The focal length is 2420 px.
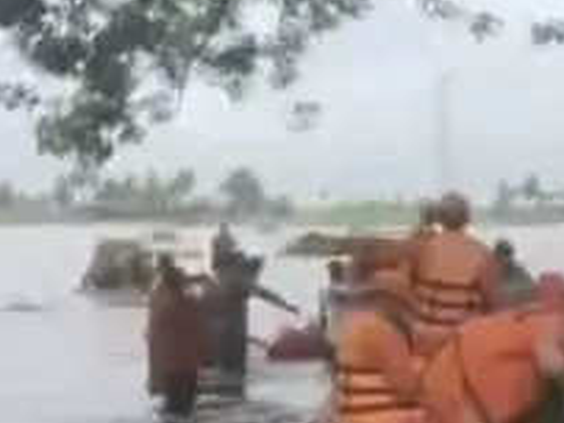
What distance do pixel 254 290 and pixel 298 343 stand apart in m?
2.59

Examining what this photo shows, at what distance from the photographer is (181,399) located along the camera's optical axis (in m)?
22.5

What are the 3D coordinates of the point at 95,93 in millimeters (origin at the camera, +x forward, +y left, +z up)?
(21975, 1677, 1064)

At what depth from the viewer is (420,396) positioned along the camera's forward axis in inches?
428

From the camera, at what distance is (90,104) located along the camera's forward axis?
22258mm

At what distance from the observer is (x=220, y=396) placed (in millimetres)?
24377

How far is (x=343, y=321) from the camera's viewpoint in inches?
458

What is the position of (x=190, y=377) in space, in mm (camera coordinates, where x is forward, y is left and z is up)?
(22500, 850, -1533)

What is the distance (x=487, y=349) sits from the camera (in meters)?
10.5

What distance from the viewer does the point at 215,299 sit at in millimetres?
25980

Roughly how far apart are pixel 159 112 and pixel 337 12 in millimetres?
2015

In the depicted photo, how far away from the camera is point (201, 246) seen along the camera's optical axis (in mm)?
38158

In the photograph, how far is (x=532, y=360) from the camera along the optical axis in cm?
1052

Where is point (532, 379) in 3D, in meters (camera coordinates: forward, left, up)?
(10.56, -1.09, -0.73)
